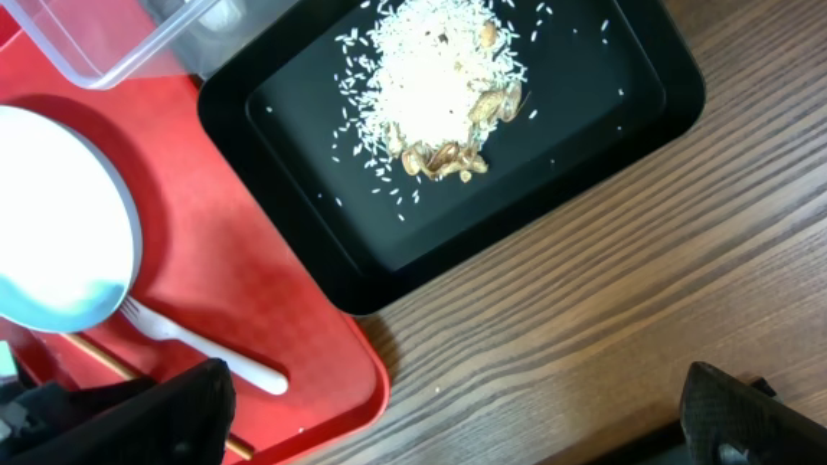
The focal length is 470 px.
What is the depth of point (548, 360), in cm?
35.5
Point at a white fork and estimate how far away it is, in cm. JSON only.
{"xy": [159, 327], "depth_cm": 38.7}
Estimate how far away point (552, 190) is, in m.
0.31
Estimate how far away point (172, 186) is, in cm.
35.8
